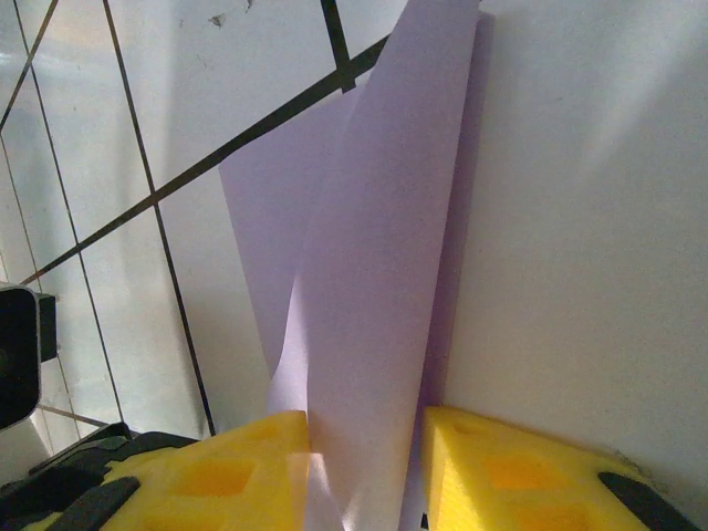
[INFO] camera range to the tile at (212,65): 12 cm
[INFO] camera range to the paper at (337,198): 9 cm
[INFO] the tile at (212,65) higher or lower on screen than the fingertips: Higher
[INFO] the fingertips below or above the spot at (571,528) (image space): Above
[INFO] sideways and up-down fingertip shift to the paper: 1 cm to the left and 5 cm up
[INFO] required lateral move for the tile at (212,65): Left
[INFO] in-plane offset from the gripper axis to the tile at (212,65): 4 cm to the left and 7 cm up
